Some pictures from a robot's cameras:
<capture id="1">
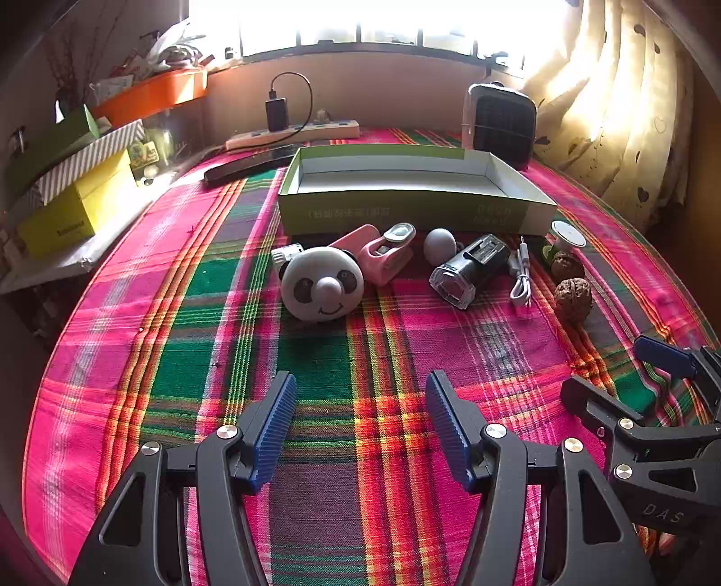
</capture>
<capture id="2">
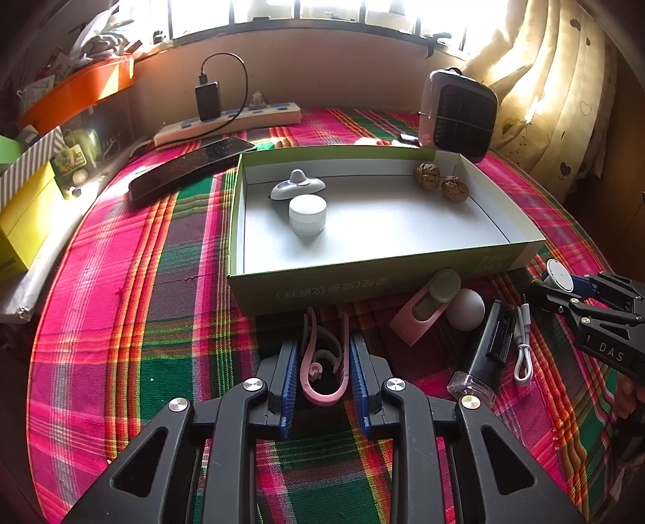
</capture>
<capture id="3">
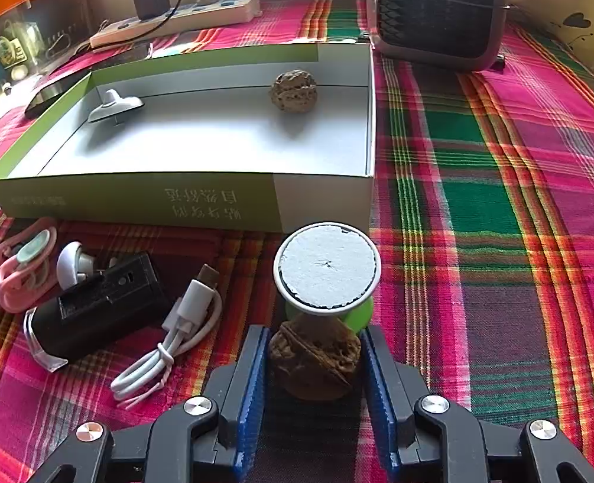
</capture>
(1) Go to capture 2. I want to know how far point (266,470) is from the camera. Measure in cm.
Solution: 8 cm
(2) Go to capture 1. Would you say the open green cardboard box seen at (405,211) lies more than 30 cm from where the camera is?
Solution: no
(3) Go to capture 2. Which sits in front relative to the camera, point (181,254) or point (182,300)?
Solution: point (182,300)
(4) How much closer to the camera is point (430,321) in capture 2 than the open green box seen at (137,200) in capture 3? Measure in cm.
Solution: 4 cm
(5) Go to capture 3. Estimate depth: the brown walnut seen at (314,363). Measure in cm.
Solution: 10 cm
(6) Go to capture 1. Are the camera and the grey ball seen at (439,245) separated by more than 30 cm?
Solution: no
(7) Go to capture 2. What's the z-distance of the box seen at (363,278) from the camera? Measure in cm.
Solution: 12 cm
